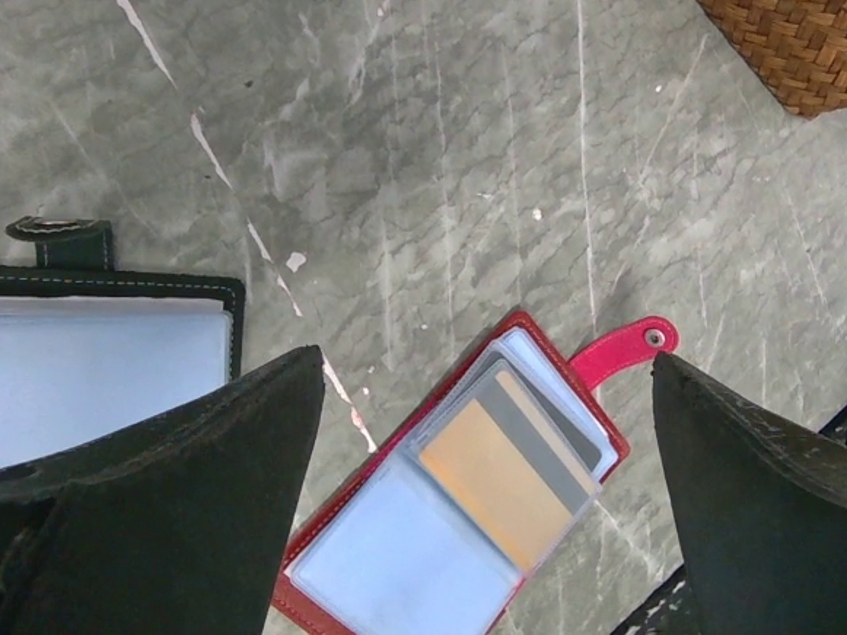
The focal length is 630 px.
[INFO] measured fingertip distance to the tan card at (486, 482): 14.9 cm
